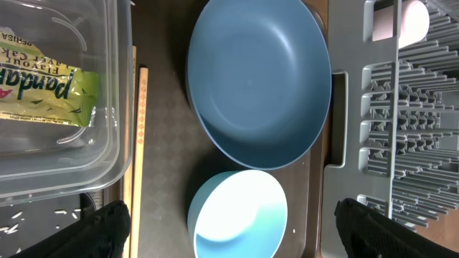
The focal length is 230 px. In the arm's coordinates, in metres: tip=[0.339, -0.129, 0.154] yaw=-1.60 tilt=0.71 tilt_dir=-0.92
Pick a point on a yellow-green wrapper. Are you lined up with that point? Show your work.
Yellow-green wrapper: at (48, 89)
Spot straight below the gripper: (140, 159)
Error right in the image: about -0.068 m
Error up in the image: about 0.059 m
Image right, in the arm's axes = (cos(yaw), sin(yaw)) = (cos(-1.60), sin(-1.60)) = (-0.029, -1.000)
Image up, in the arm's axes = (-sin(yaw), cos(yaw)) = (1.000, -0.029)
Move = error right * image right + error up * image up = -0.068 * (-0.029, -1.000) + 0.059 * (1.000, -0.029) = (0.061, 0.066) m
New position = tip + move = (0.339, -0.129) + (0.061, 0.066) = (0.400, -0.063) m
Length of the move = sqrt(0.061^2 + 0.066^2) = 0.090 m
Lined up (within 0.02 m)? 0.090 >= 0.02, so no
